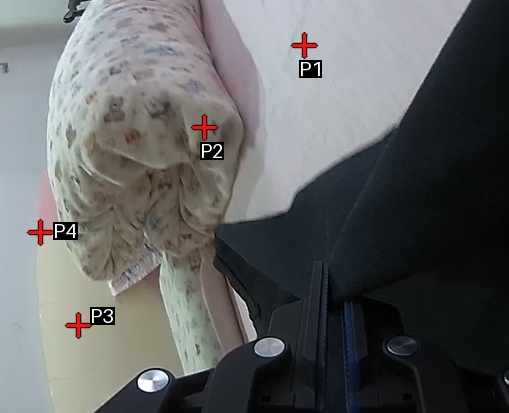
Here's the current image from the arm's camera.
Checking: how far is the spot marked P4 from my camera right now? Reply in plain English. The estimated depth of the spot marked P4 from the camera is 1282 mm.
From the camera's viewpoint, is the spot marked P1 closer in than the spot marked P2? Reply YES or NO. YES
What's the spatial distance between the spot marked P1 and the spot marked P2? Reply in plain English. The spot marked P1 and the spot marked P2 sit about 194 mm from each other.
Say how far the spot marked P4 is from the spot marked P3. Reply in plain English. Straight-line distance, the spot marked P4 to the spot marked P3: 416 mm.
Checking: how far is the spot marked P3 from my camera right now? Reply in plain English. The distance from the camera to the spot marked P3 is 1089 mm.
